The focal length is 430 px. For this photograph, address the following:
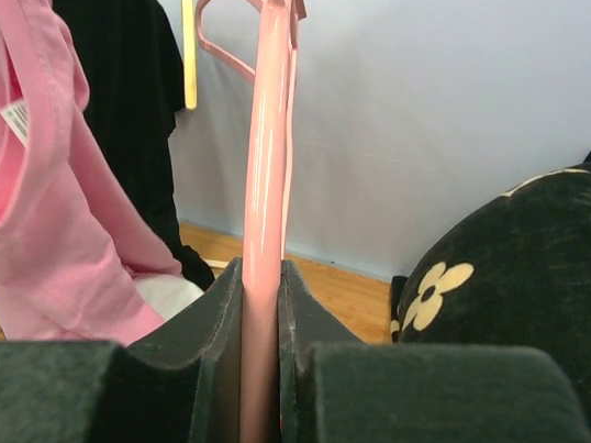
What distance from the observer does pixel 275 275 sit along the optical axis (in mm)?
116

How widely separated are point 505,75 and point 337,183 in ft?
1.085

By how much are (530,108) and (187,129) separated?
0.625m

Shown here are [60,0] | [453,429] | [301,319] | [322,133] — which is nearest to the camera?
[453,429]

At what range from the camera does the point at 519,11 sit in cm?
60.7

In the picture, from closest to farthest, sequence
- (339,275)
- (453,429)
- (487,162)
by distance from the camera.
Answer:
(453,429) < (487,162) < (339,275)

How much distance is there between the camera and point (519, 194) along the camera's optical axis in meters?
0.573

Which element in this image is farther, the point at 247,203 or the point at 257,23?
the point at 257,23

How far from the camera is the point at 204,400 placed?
62 millimetres

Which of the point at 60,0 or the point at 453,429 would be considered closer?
the point at 453,429

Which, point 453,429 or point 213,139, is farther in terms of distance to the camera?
point 213,139

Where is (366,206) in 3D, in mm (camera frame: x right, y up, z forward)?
(136, 30, 828)

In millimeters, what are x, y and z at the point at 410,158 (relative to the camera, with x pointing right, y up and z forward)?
(202, 110, 757)

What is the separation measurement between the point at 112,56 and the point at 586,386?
0.660 m

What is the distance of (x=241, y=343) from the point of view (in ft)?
0.375

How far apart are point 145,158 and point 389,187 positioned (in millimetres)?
435

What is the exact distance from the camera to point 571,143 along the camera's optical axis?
2.174 feet

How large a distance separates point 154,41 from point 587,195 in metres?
0.643

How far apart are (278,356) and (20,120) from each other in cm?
26.5

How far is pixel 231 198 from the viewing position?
92.3cm

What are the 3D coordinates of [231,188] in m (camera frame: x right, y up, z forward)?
(-0.138, 0.071, 0.911)

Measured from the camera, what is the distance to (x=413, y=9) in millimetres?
648

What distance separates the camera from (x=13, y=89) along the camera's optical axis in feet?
0.898
